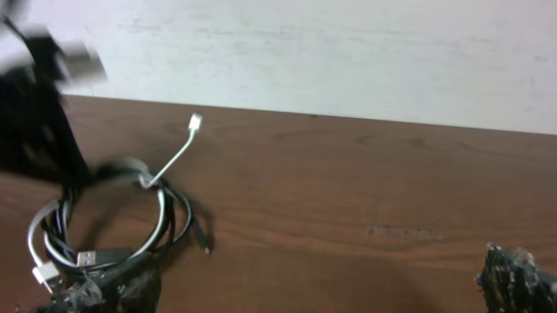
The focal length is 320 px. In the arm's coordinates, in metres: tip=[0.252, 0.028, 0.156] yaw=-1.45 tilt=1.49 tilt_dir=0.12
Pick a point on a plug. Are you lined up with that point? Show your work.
Plug: at (45, 271)
Going straight down, the gripper lands: below the image
Error right in the image ≈ -0.235 m
Error up in the image ≈ 0.130 m
Image right, in the arm's axes = (cos(yaw), sin(yaw)) = (cos(-1.45), sin(-1.45)) = (0.121, -0.993)
Image up, in the arm's axes = (-sin(yaw), cos(yaw)) = (0.993, 0.121)
Move = error right · image right + error up · image up = -0.235 · (0.121, -0.993) + 0.130 · (0.993, 0.121) = (0.101, 0.249) m
Target = tip + move = (0.252, 0.028) + (0.101, 0.249) = (0.353, 0.277) m
Distance to move = √(0.101² + 0.249²) = 0.269 m
Lined up (within 0.02 m)? 0.269 ≥ 0.02, so no
